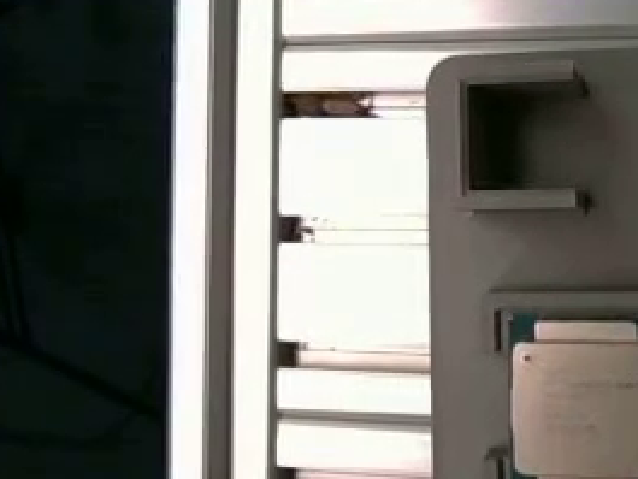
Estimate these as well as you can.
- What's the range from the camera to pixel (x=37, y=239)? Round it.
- About 127 cm.
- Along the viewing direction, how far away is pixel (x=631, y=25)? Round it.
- About 27 cm.
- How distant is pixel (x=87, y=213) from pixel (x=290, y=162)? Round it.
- About 98 cm.
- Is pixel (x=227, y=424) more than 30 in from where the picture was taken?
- No.
